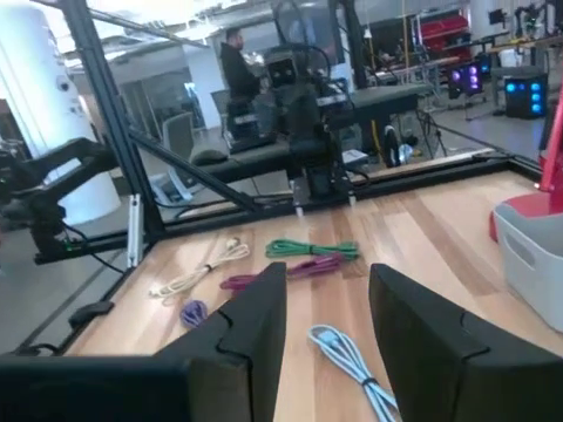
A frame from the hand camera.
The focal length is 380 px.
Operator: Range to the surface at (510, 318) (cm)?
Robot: I'd say 35.9 cm.
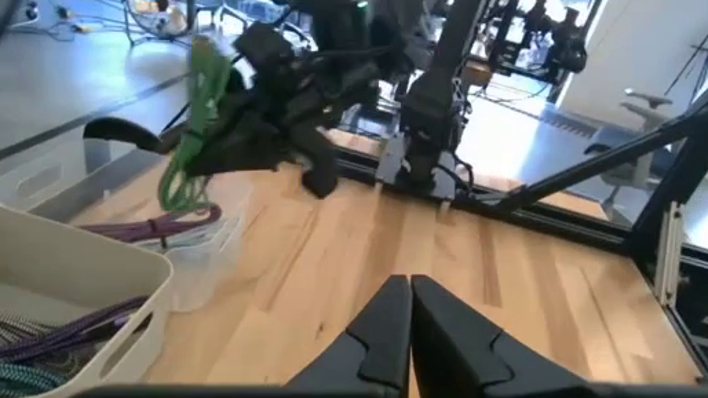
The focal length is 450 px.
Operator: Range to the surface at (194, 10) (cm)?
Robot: I'd say 401.0 cm.
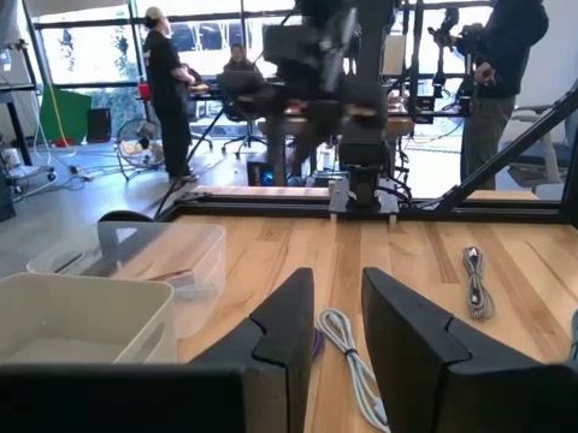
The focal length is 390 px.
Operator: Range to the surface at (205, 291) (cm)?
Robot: I'd say 45.2 cm.
